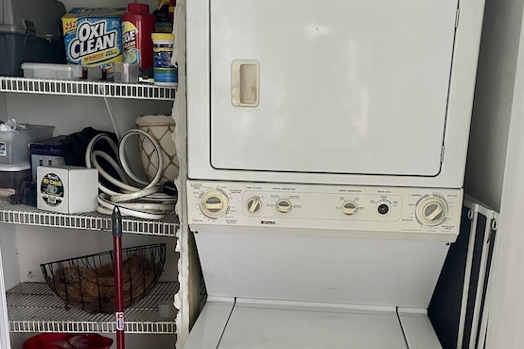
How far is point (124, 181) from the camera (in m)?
1.87
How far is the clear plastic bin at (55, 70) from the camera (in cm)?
180.3
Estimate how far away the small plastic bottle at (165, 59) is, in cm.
170.3
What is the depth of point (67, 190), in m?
1.83
